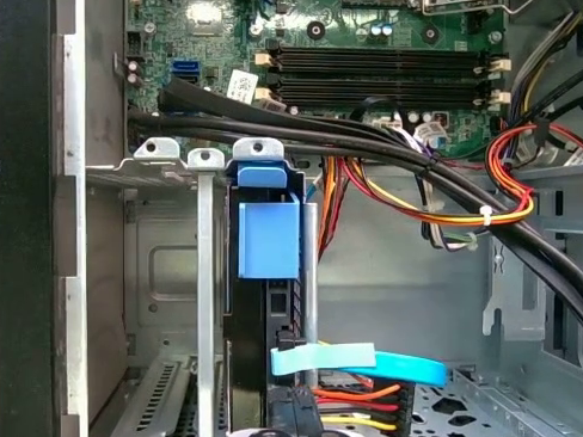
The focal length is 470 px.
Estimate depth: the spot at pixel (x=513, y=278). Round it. 28 cm
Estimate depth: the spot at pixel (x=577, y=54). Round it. 33 cm
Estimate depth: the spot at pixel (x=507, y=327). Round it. 28 cm
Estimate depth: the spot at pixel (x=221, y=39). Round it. 30 cm
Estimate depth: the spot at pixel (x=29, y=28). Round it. 14 cm
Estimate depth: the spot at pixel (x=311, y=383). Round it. 17 cm
